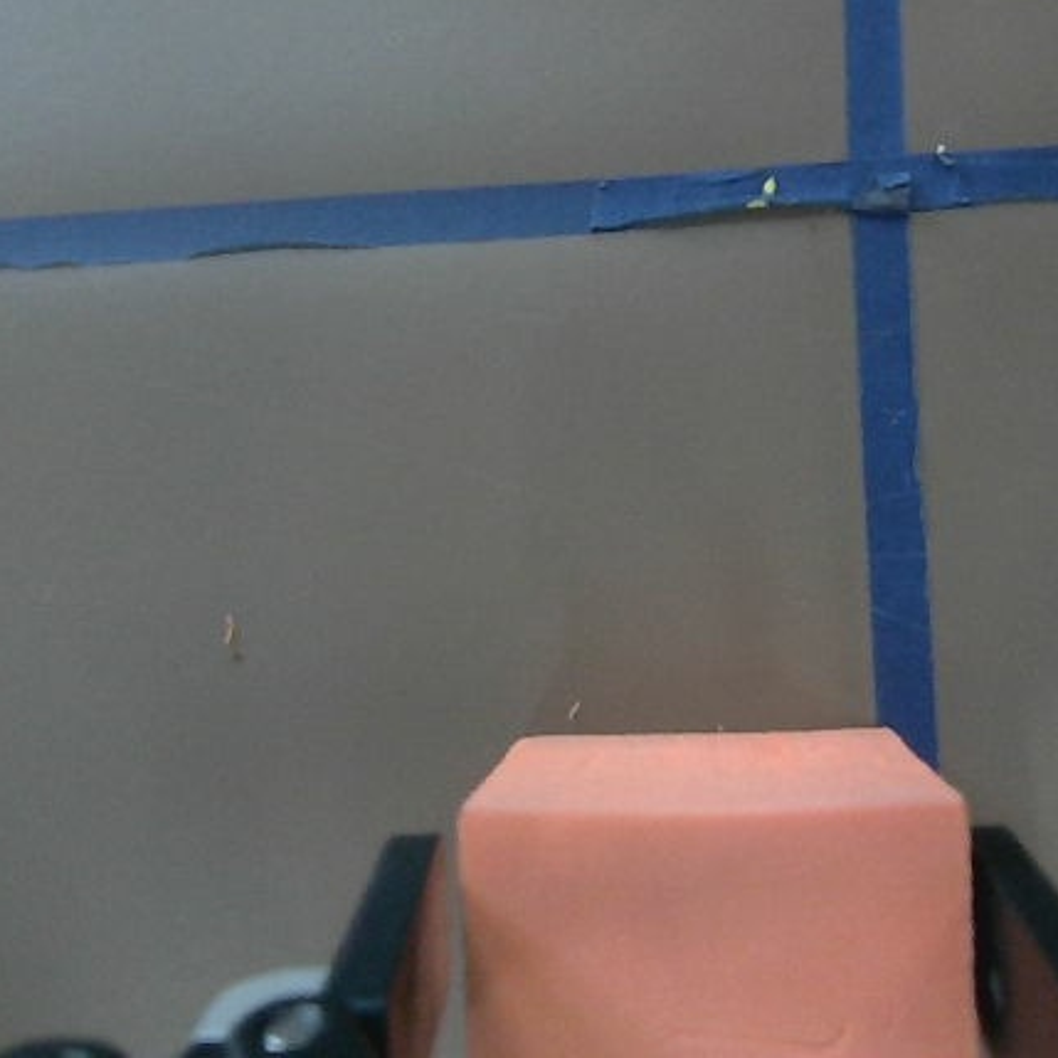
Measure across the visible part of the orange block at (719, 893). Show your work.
Real size ≈ 6.1 cm
Opposite edges: (464, 893), (970, 893)
Apparent size = 970 − 464 = 506 px
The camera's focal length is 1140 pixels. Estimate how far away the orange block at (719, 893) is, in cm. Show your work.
Depth = focal length × real size ÷ apparent size = 1140 × 6.1 ÷ 506 = 13.7 cm
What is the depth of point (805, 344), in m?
0.198
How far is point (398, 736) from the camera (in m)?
0.198
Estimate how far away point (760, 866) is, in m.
0.137
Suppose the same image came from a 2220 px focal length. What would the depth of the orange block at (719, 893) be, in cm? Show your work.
Depth = focal length × real size ÷ apparent size = 2220 × 6.1 ÷ 506 = 26.8 cm
